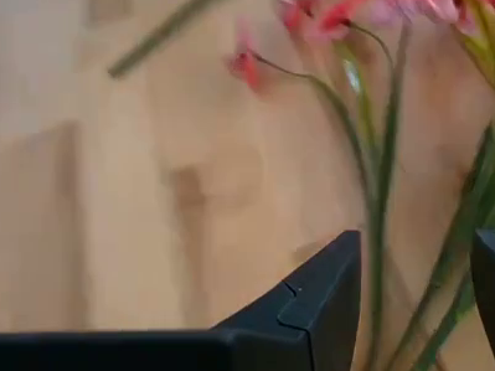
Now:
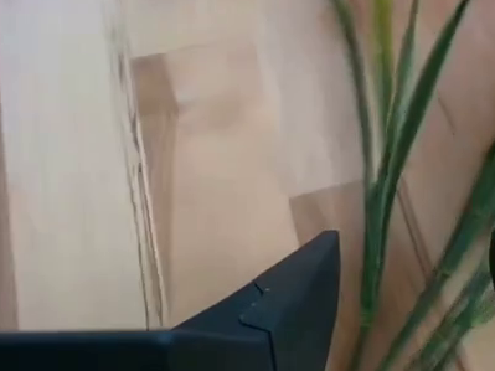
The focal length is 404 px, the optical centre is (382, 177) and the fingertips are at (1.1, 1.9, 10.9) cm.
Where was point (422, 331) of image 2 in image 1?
[413, 350]
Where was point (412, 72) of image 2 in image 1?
[394, 139]
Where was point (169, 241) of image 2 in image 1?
[203, 299]
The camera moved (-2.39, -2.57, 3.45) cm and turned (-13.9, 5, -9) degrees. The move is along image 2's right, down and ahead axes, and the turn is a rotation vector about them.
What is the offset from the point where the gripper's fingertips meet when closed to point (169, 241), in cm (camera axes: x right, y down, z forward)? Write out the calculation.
Same point in image 1: (203, 299)
Lens distortion: small
Without the rotation = (203, 299) rotated by (13.9, -5, 9) degrees = (157, 169)
Disparity in y = 169 − 241 = -72 px
Pixels from centre = 169 − 177 = -8 px
Depth = (focal length × move down − pixels from centre × move ahead) ÷ disparity = (404 × (-2.57) − (-8) × 3.45) ÷ (-72) = (-1038.28 − (-27.6)) ÷ (-72) = -1010.68 ÷ (-72) = 14.0 cm
Right of the camera = (x − centre x) × depth ÷ focal length = (169 − 382) × 14.0 ÷ 404 = -7.4 cm
Down from the camera = (y − centre y) × depth ÷ focal length = (241 − 177) × 14.0 ÷ 404 = 2.2 cm
Offset = (right, down, depth) − fingertips = (-7.4, 2.2, 14.0) − (1.1, 1.9, 10.9) = (-8.5, 0.3, 3.1) cm
Would closing now pinch that exact spot? no
